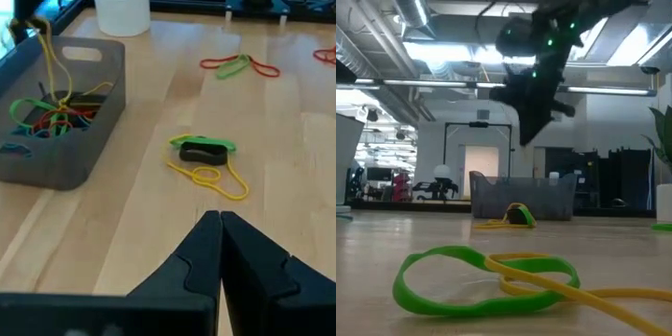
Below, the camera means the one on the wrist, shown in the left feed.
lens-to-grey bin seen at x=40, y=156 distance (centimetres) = 32.5
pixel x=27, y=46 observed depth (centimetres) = 44.4
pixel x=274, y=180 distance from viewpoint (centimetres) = 37.1
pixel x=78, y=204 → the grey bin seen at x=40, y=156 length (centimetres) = 6.4
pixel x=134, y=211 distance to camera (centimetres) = 34.7
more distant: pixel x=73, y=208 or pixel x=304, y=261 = pixel x=73, y=208
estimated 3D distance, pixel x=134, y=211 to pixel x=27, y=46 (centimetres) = 27.0
